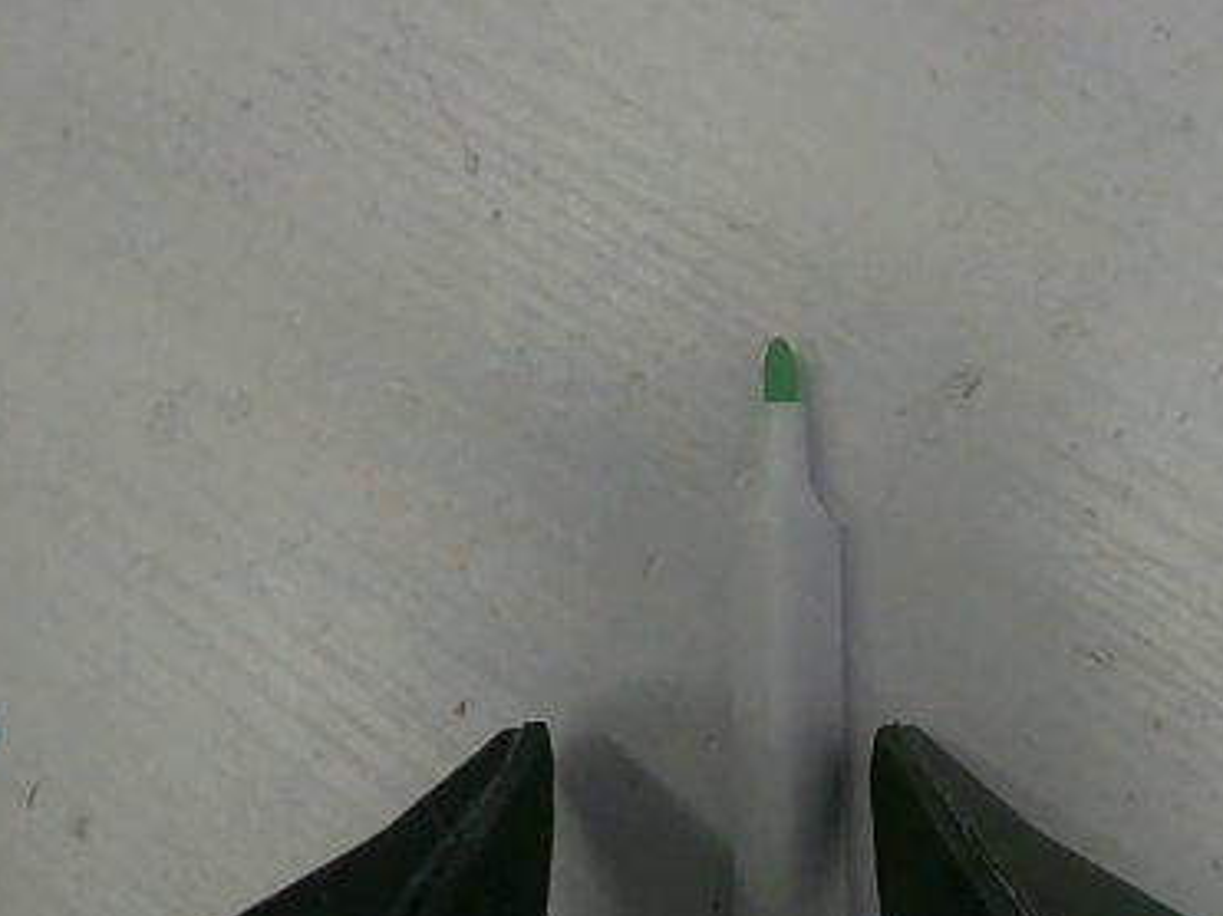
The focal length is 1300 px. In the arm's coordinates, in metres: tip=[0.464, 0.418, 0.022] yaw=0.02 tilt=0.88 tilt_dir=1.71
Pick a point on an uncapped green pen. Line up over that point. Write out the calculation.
Uncapped green pen: at (792, 617)
Spot straight below the gripper: (716, 688)
Error right in the picture ≈ 0.009 m
Error up in the picture ≈ 0.009 m
Picture right, in the arm's axes = (cos(yaw), sin(yaw)) = (cos(0.02), sin(0.02)) = (1.000, 0.020)
Picture up, in the arm's axes = (-sin(yaw), cos(yaw)) = (-0.020, 1.000)
Move = error right · picture right + error up · picture up = 0.009 · (1.000, 0.020) + 0.009 · (-0.020, 1.000) = (0.009, 0.009) m
Target = tip + move = (0.464, 0.418) + (0.009, 0.009) = (0.473, 0.427) m
Distance to move = √(0.009² + 0.009²) = 0.013 m
Already lined up (within 0.02 m)? 0.013 < 0.02, so yes
